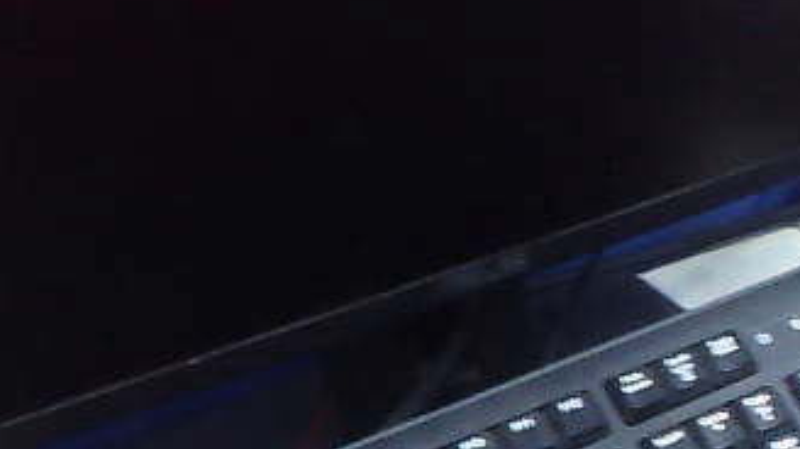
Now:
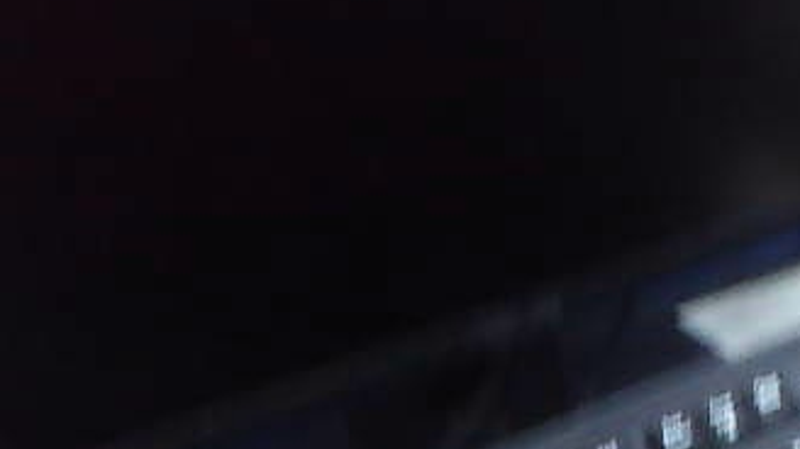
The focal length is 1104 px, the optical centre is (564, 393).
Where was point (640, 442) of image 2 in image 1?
[602, 392]
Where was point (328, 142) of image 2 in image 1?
[316, 96]
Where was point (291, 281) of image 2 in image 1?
[279, 226]
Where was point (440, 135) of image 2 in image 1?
[419, 91]
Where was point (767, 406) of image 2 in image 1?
[721, 358]
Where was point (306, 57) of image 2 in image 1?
[297, 15]
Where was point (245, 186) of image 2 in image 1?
[238, 135]
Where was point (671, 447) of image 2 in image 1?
[632, 395]
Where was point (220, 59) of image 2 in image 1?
[219, 15]
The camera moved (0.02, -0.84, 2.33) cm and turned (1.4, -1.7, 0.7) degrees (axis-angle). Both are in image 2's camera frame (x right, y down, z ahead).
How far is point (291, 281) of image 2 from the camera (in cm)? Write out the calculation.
Same point in image 1: (279, 226)
Lens distortion: small
Without the rotation = (279, 226) rotated by (-1.4, 1.7, -0.7) degrees = (313, 258)
Parallax in y = 258 - 281 = -23 px
Pixels from centre = 258 - 393 = -135 px
Depth = (focal length * move down - pixels from centre * move ahead) / parallax = (1104 * (-0.84) - (-135) * 2.33) / (-23) = (-927.36 - (-314.55)) / (-23) = -612.81 / (-23) = 26.6 cm
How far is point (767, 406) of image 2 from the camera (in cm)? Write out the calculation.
Same point in image 1: (721, 358)
Lens distortion: small
Without the rotation = (721, 358) rotated by (-1.4, 1.7, -0.7) degrees = (754, 383)
Parallax in y = 383 - 406 = -23 px
Pixels from centre = 383 - 393 = -10 px
Depth = (focal length * move down - pixels from centre * move ahead) / parallax = (1104 * (-0.84) - (-10) * 2.33) / (-23) = (-927.36 - (-23.3)) / (-23) = -904.06 / (-23) = 39.3 cm
